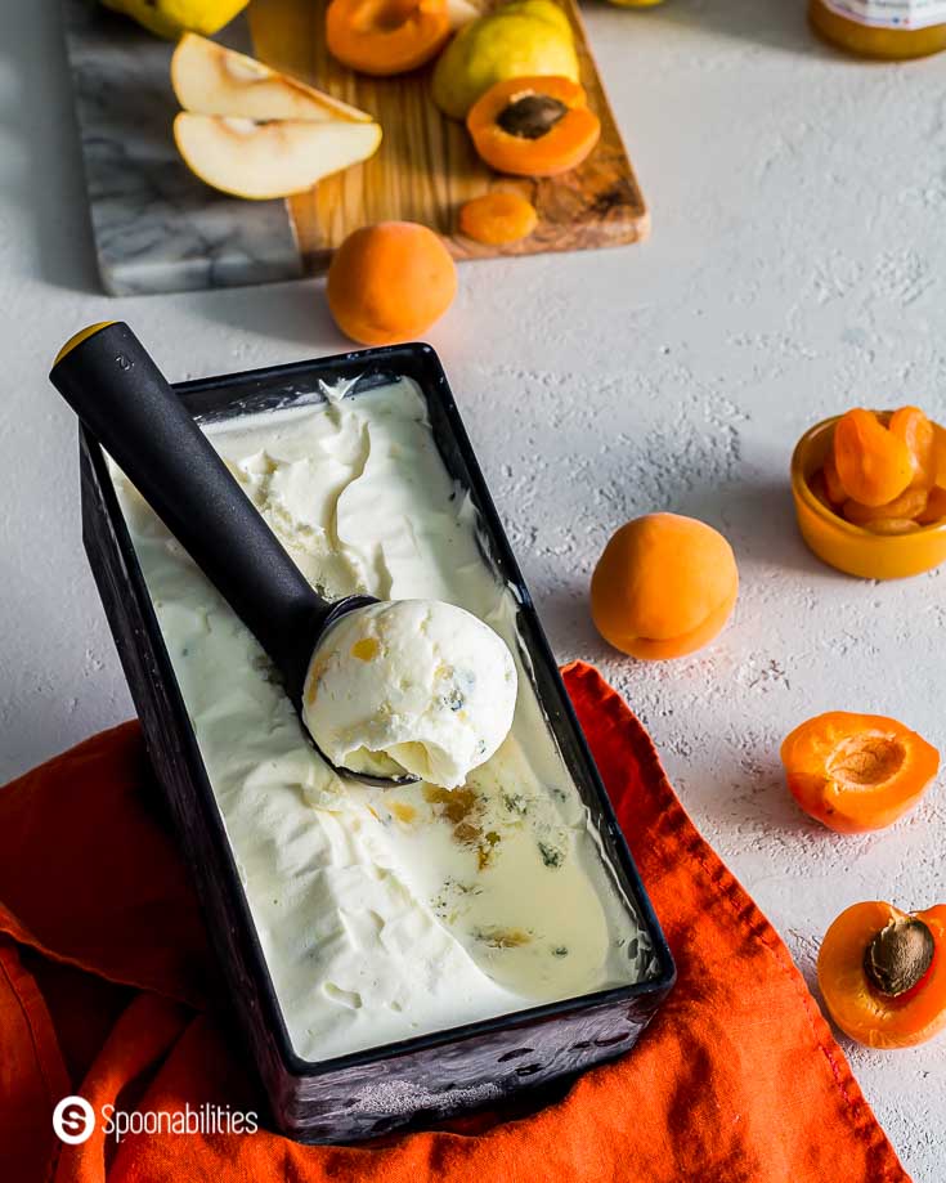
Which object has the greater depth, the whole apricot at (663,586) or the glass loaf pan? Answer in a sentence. Of the whole apricot at (663,586) and the glass loaf pan, the camera is farther from the whole apricot.
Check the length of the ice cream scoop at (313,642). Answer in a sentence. The maximum extent of the ice cream scoop at (313,642) is roughly 16.2 centimetres.
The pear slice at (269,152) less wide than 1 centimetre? No
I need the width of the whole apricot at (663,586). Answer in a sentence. Width-wise, the whole apricot at (663,586) comes in at 4.9 centimetres.
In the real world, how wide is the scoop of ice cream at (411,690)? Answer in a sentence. The true width of the scoop of ice cream at (411,690) is 5.7 centimetres.
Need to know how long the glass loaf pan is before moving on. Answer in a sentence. The span of the glass loaf pan along its longest direction is 21.3 centimetres.
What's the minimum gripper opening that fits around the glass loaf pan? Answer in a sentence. The real width of the glass loaf pan is roughly 11.4 centimetres.
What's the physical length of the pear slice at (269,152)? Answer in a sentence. The real-world length of the pear slice at (269,152) comes to approximately 7.8 centimetres.
